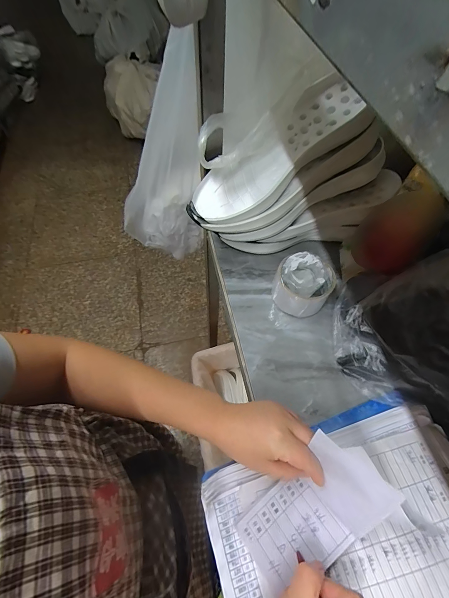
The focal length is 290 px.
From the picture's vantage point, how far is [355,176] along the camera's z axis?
1.479 ft

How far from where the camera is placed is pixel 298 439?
0.295m

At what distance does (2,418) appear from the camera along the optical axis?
20.1cm

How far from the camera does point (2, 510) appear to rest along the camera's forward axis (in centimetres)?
16.7

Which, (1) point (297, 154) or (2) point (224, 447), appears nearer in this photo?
(2) point (224, 447)

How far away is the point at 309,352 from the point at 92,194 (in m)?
2.114

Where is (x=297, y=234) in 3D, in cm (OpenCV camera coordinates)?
(12.2, -10.8, 48.3)

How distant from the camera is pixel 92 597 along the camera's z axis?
0.662 ft

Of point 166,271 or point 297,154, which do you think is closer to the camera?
point 297,154

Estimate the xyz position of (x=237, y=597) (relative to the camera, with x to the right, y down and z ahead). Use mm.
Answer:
(13, 292, 281)

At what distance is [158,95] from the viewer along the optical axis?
40.6 cm

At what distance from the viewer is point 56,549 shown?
0.591 ft

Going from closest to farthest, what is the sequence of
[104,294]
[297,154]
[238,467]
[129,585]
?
[129,585]
[238,467]
[297,154]
[104,294]

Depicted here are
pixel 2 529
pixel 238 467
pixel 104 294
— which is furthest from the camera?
pixel 104 294

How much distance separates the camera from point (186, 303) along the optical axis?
157.8cm

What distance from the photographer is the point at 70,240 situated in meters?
1.769

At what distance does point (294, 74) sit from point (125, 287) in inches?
56.47

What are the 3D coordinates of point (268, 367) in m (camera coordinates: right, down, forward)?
(0.062, 0.097, 0.407)

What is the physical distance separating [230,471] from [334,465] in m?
0.117

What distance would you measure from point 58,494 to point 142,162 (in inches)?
18.61

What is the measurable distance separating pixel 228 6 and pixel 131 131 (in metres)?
2.303

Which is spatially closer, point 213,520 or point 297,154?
point 213,520

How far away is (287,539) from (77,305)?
5.067ft
